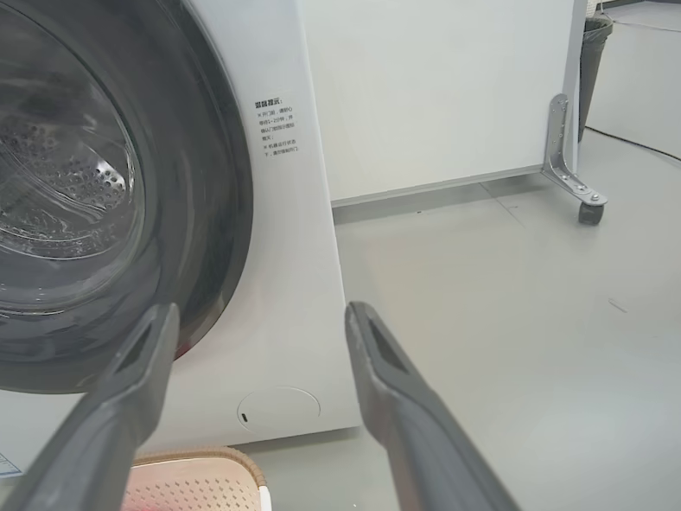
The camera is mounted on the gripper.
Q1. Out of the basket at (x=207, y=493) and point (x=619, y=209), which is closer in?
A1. the basket at (x=207, y=493)

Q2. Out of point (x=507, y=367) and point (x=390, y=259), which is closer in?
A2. point (x=507, y=367)

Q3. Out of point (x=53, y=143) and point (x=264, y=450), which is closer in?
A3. point (x=53, y=143)

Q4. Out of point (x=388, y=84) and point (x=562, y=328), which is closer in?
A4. point (x=562, y=328)

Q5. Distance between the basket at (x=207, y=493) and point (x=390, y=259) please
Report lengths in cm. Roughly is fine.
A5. 65 cm

